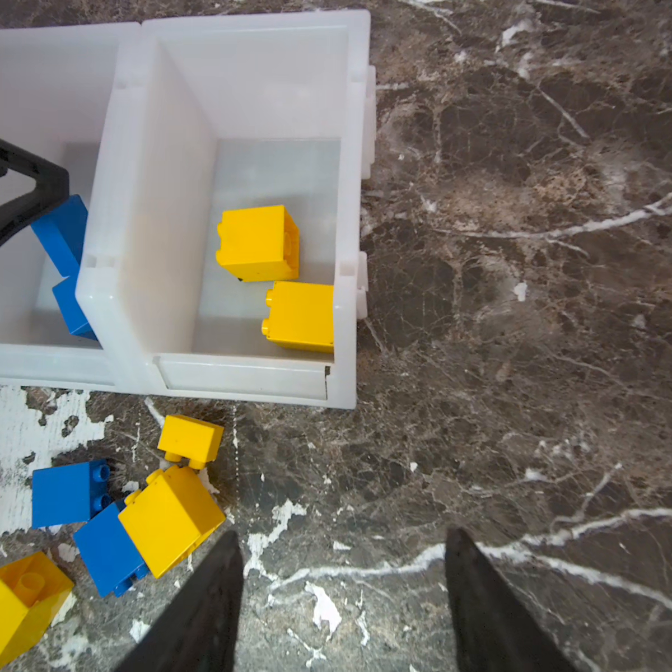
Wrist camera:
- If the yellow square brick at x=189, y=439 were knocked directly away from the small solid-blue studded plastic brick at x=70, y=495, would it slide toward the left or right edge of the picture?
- right
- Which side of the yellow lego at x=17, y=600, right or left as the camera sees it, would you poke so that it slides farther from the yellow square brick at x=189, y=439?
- right
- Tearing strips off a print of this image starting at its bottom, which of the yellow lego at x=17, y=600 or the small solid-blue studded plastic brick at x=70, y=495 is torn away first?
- the yellow lego
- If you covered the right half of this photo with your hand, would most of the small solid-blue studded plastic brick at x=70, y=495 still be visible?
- yes
